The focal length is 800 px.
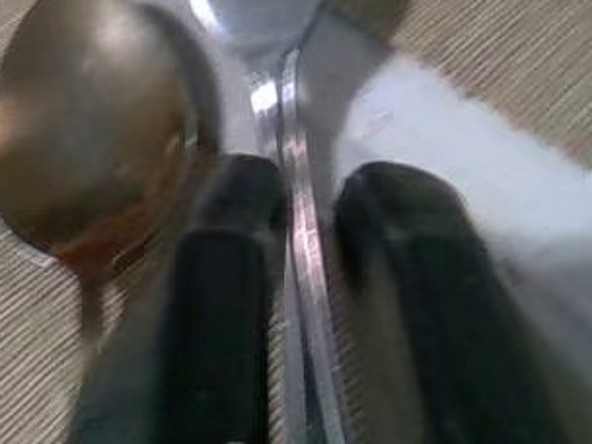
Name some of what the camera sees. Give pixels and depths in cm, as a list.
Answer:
- silver fork [267,37]: 14.4 cm
- gold-toned spoon [86,119]: 15.1 cm

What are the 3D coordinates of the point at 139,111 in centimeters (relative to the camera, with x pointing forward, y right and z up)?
(15.0, -3.0, 2.1)

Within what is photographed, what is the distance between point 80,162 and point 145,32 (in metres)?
0.032

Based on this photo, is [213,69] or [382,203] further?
[213,69]

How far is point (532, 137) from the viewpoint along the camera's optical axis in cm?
14.0

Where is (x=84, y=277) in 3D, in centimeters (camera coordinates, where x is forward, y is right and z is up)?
(13.9, -3.7, -1.0)

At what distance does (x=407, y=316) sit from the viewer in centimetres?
7.4

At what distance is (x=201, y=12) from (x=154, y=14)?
25 millimetres

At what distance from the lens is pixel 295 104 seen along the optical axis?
146mm

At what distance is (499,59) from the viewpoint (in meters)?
0.149

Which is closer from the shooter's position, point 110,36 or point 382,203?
point 382,203

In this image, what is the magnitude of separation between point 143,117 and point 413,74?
0.052 meters

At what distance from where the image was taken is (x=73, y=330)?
135 mm

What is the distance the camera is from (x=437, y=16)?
156 millimetres

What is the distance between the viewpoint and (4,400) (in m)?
0.131

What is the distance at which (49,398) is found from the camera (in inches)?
5.11

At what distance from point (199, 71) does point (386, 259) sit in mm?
89

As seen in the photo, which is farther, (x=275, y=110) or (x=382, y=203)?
(x=275, y=110)
